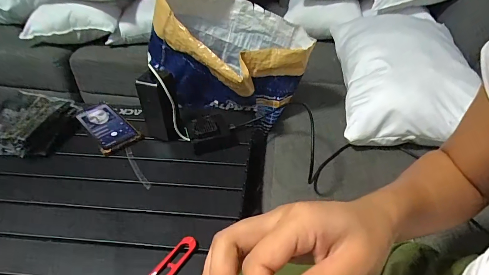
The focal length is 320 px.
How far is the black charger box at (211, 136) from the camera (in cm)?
61.8
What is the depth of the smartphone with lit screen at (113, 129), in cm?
65.8
